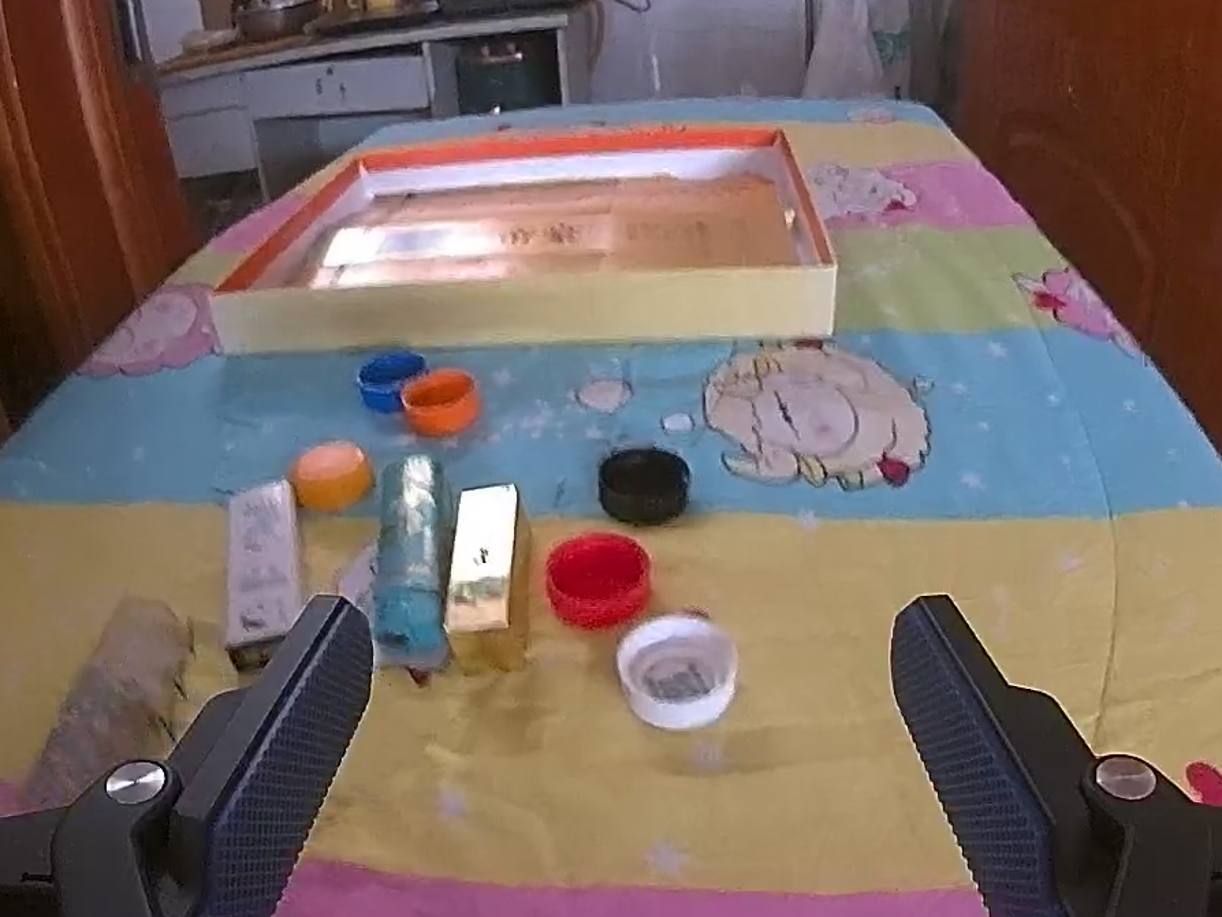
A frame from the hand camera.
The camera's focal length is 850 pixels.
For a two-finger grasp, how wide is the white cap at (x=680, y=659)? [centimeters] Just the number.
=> 3.0
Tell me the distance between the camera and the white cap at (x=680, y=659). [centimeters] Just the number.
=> 20.8
